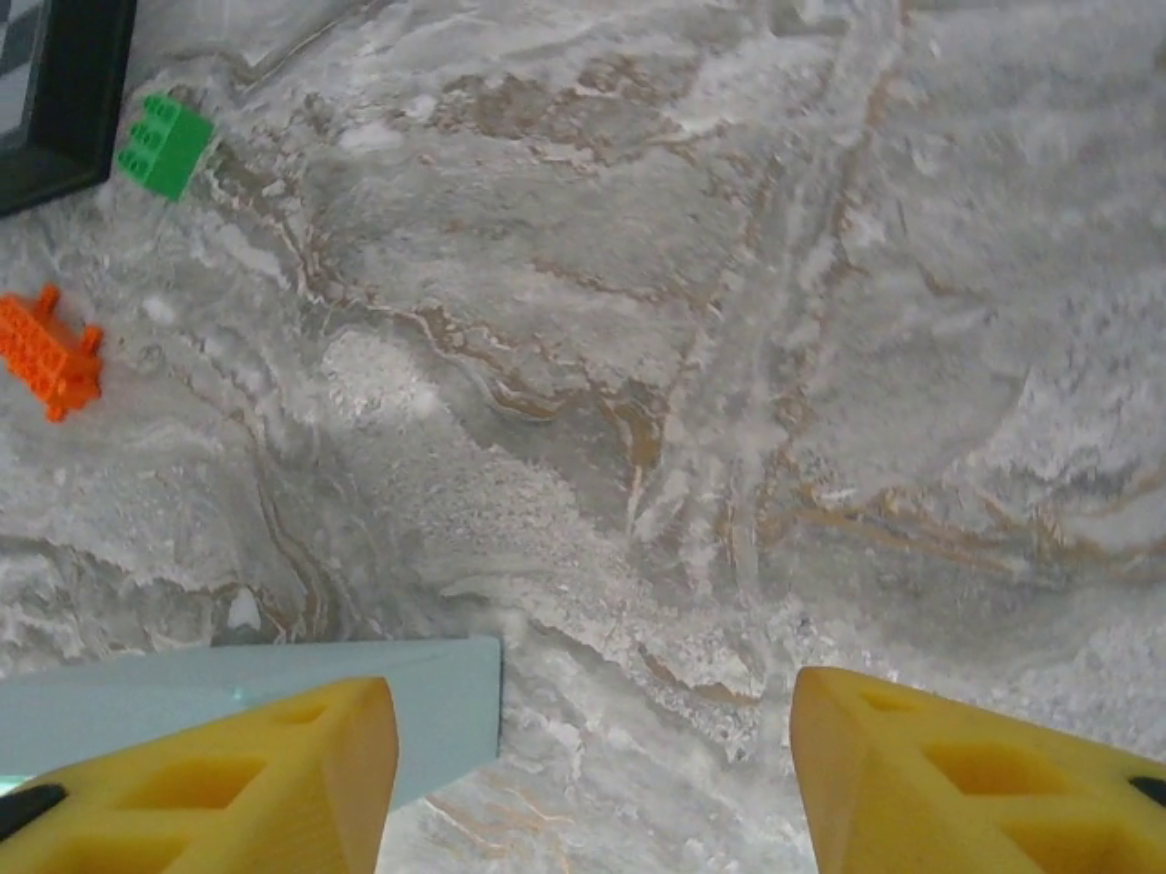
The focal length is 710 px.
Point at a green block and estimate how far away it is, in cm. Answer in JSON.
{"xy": [164, 144], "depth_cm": 37.3}
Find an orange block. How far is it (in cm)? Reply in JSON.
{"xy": [50, 352], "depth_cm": 38.8}
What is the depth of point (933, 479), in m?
0.194
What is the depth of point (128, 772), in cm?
6.8
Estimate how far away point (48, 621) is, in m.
0.381
